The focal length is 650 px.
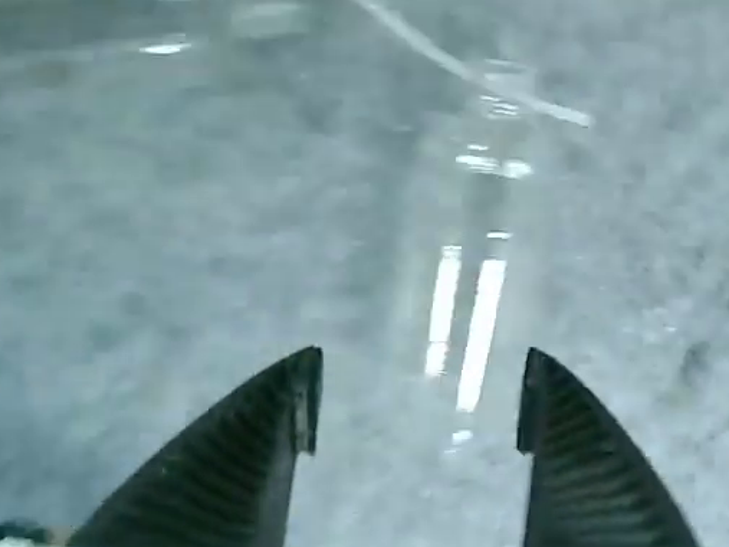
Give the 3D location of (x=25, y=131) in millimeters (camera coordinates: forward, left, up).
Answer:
(198, 102, 43)

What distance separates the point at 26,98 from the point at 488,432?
187 millimetres

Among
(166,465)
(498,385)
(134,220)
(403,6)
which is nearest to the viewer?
(166,465)

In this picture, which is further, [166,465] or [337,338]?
[337,338]

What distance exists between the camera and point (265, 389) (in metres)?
0.111

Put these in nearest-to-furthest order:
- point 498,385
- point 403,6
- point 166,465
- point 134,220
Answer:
point 166,465, point 403,6, point 134,220, point 498,385

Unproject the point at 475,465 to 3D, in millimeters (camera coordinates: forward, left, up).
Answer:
(242, -41, -71)

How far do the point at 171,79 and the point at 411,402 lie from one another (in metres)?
0.133

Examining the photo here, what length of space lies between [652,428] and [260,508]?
0.626ft

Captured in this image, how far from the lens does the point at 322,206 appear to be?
0.680 ft

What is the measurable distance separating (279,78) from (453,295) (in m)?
0.090

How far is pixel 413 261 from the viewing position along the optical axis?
0.701ft

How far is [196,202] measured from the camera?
0.677 feet

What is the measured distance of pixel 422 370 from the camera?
0.749 ft

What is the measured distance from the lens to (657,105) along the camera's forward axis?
0.197 meters

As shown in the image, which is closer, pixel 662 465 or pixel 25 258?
pixel 25 258

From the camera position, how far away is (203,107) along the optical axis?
0.196 metres

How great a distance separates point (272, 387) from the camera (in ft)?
0.367

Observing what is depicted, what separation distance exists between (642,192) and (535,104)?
4.6 centimetres

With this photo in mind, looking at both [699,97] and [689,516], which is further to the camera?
[689,516]

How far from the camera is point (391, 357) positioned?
0.226m

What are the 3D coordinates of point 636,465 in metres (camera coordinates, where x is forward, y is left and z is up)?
(0.094, -0.039, -0.028)
